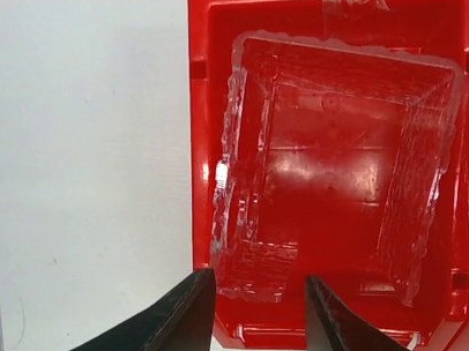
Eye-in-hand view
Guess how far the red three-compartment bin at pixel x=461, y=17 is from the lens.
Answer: Approx. 0.177 metres
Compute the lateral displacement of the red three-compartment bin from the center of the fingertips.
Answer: Right 0.078 metres
